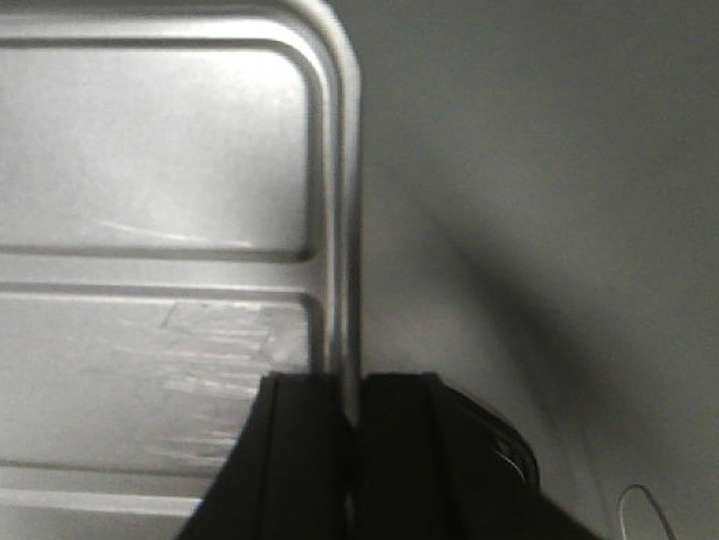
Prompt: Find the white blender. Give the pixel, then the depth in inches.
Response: not in this picture

Prompt: Point to the tray, then give the depth in inches.
Response: column 112, row 207, 5.0 in

Prompt: Tell me the distance from the viewpoint to point column 222, row 220. (Unit: inches)
Response: 4.9

Prompt: Need the farther of point column 173, row 21 and point column 706, row 495 from the camera.
Response: point column 706, row 495

